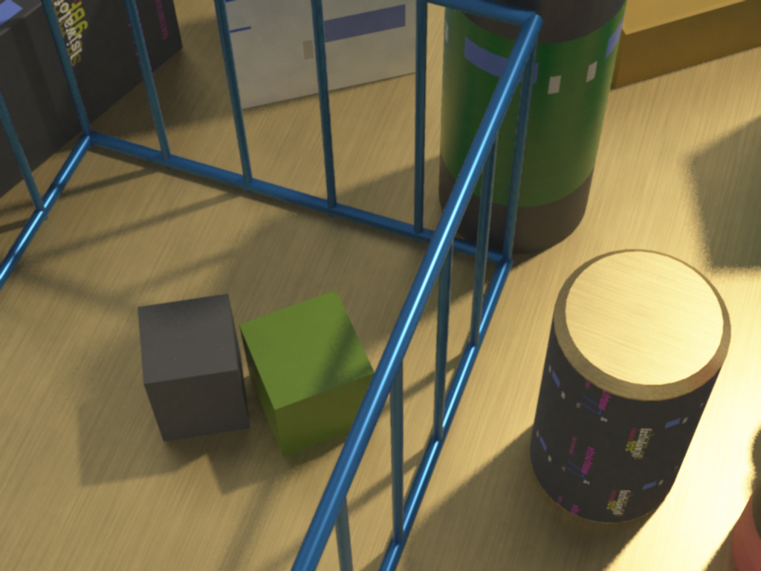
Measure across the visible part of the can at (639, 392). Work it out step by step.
Real size ~ 6.4 cm
Edges: (545, 354), (701, 417)
Size in the image = sqrt((701 - 545)**2 + (417 - 354)**2) = 168 px
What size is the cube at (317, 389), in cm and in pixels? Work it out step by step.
Real size ~ 6.4 cm
Edges: (286, 307), (335, 436)
Size in the image = sqrt((335 - 286)**2 + (436 - 307)**2) = 138 px
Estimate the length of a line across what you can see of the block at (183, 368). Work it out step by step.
Real size ~ 4.2 cm
Edges: (143, 375), (240, 360)
Size in the image = sqrt((240 - 143)**2 + (375 - 360)**2) = 98 px
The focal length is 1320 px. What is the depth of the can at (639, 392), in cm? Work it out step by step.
Distance = focal length * real size / size in the image = 1320 * 6.4 / 168 = 50.3 cm
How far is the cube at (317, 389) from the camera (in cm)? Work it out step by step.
Distance = focal length * real size / size in the image = 1320 * 6.4 / 138 = 61.2 cm
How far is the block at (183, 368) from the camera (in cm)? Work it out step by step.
Distance = focal length * real size / size in the image = 1320 * 4.2 / 98 = 56.6 cm
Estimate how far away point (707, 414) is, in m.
0.606
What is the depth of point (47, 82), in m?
0.658
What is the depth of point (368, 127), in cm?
70.1
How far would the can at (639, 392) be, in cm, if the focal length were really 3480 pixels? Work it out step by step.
Distance = focal length * real size / size in the image = 3480 * 6.4 / 168 = 132.6 cm
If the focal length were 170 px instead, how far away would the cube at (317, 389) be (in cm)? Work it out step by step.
Distance = focal length * real size / size in the image = 170 * 6.4 / 138 = 7.9 cm
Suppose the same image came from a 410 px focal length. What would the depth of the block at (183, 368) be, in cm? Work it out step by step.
Distance = focal length * real size / size in the image = 410 * 4.2 / 98 = 17.6 cm
